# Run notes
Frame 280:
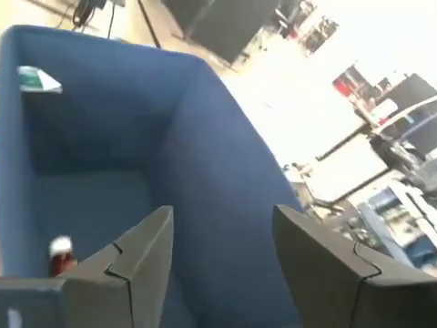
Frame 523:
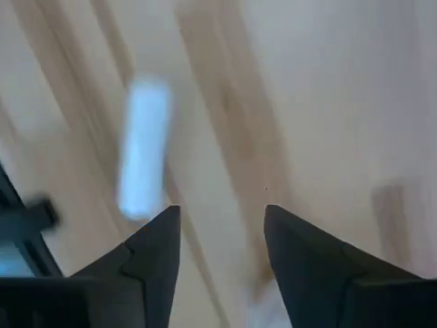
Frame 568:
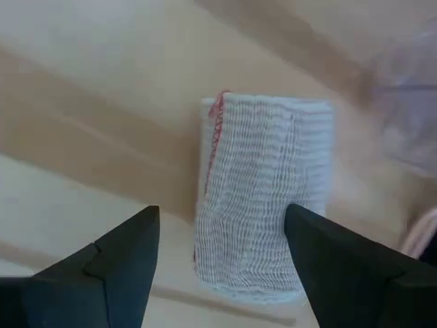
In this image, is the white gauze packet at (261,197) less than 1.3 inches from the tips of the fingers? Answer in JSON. {"value": true}
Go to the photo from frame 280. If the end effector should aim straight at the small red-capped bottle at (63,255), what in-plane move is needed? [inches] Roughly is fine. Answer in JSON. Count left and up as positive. {"left_in": 7, "up_in": -7}
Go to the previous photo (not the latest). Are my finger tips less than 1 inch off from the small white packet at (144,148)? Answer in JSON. {"value": false}
